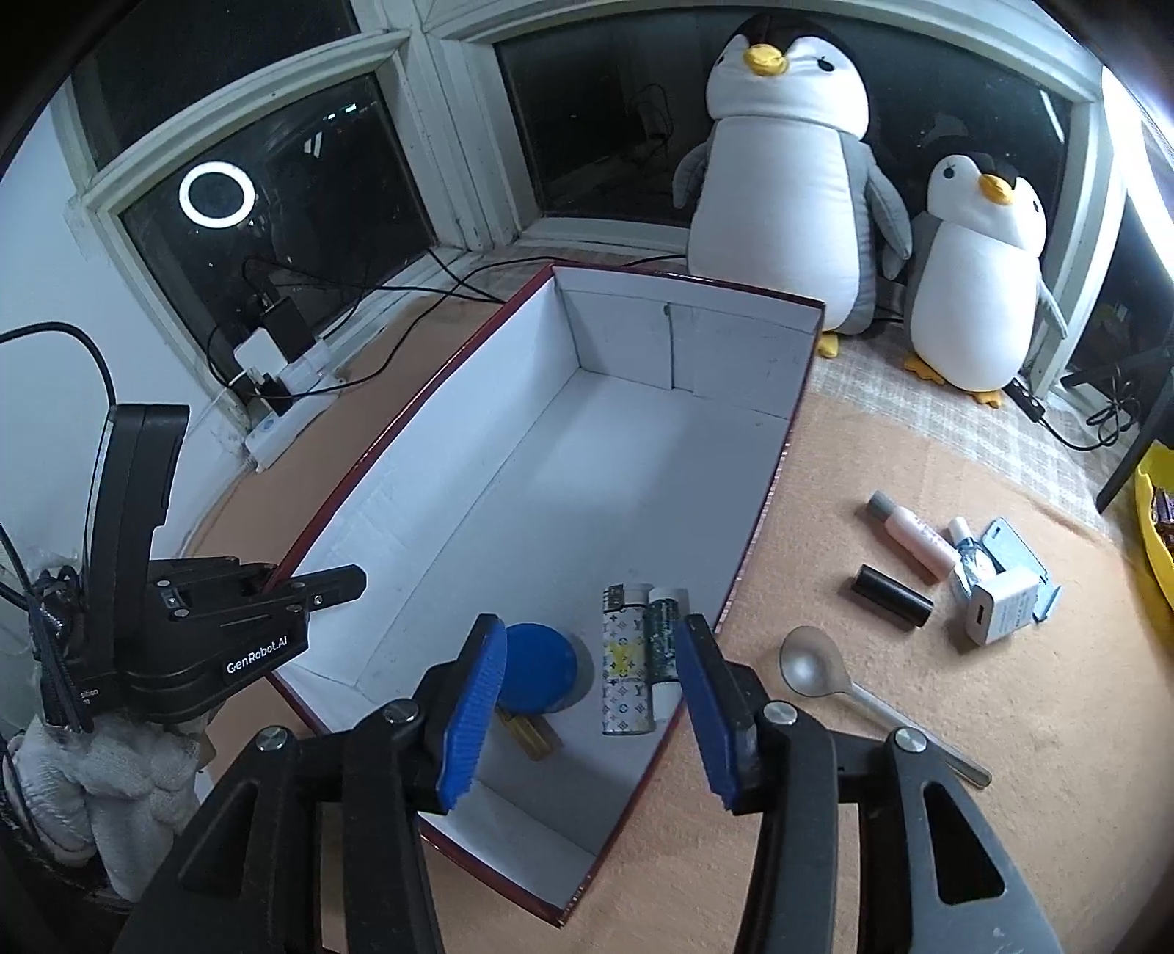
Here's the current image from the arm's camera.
Please state how far the green-labelled tube located at (662, 646) has to travel left/right, up/down and forward/back, in directions relative to the camera, to get to the monogram-patterned lighter located at (624, 678).
=> left: 1.9 cm; down: 1.6 cm; back: 0.3 cm
Looking at this image, is the monogram-patterned lighter too wide for a gripper whose fingers open to 4 cm?
=> nope
i want the monogram-patterned lighter located at (624, 678) where the blue round lid located at (539, 664) is. how far left/right, up/down and forward/back in camera terms?
=> left: 4.3 cm; up: 0.7 cm; forward: 0.1 cm
